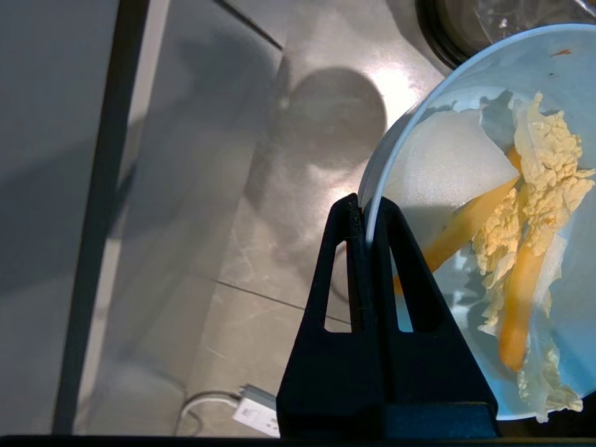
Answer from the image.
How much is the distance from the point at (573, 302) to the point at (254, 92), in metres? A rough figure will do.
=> approx 0.34 metres
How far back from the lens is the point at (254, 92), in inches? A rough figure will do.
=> It's 16 inches away.
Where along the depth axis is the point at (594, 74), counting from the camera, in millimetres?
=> 110 millimetres.
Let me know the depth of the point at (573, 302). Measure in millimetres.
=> The camera is 144 millimetres from the point at (573, 302).
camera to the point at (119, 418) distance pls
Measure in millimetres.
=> Around 327 millimetres.
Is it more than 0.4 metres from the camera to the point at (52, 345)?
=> No.
